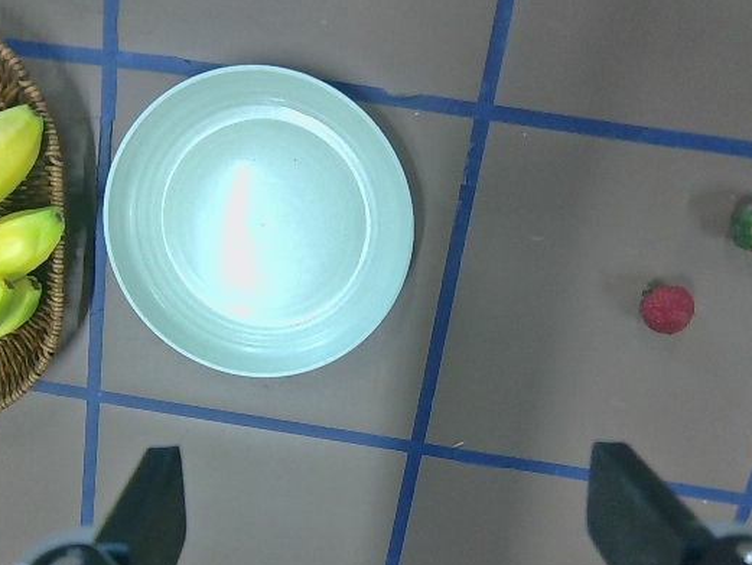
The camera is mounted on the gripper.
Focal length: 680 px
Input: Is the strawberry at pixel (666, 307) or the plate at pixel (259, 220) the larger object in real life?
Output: the plate
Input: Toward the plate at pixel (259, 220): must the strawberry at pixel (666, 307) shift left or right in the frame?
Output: left
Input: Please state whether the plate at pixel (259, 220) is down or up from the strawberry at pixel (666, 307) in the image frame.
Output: up
